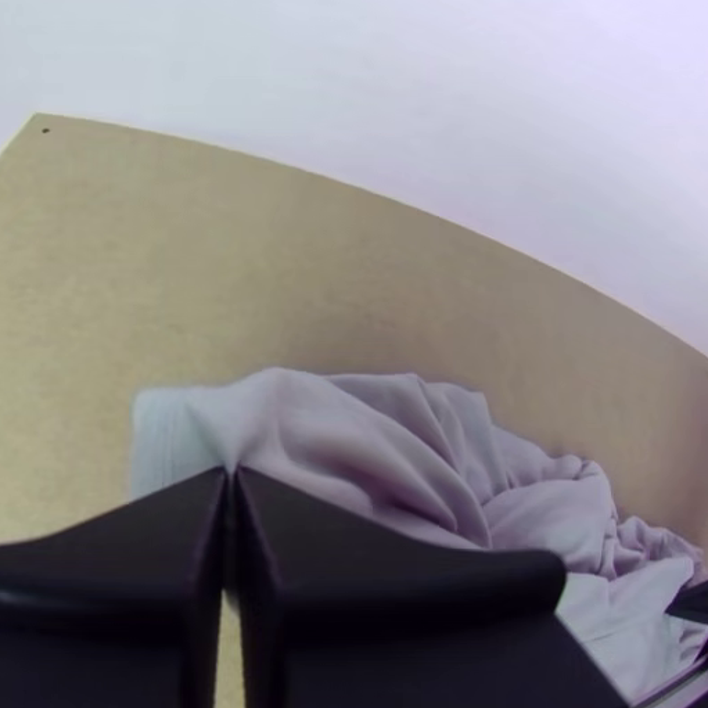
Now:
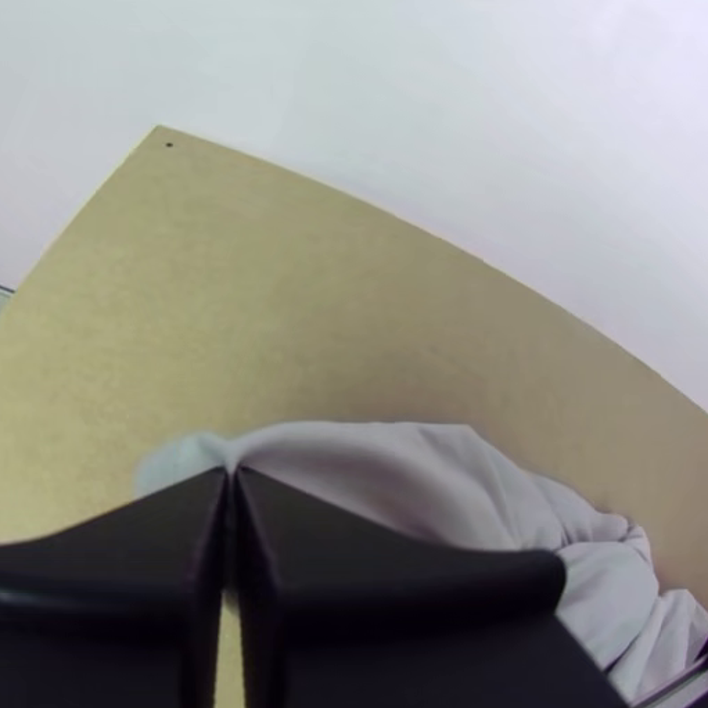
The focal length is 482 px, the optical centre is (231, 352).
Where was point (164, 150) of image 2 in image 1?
[40, 137]
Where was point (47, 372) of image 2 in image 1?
out of view
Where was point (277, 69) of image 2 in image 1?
[141, 35]
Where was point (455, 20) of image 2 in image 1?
out of view
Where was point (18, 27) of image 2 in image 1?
out of view
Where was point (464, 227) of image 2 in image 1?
[367, 167]
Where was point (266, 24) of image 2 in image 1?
out of view
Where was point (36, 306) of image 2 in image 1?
out of view
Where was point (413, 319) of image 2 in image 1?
[310, 269]
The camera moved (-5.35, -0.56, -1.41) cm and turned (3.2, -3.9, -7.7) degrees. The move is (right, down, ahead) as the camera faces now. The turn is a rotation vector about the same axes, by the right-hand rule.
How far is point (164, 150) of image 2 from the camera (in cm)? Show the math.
Match in image 1: (40, 137)
Lens distortion: too large to triangulate
Depth by eye ≈ 39.0 cm
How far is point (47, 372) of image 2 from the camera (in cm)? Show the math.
Match in image 1: out of view, so can't triangulate
Depth by eye ≈ 26.5 cm
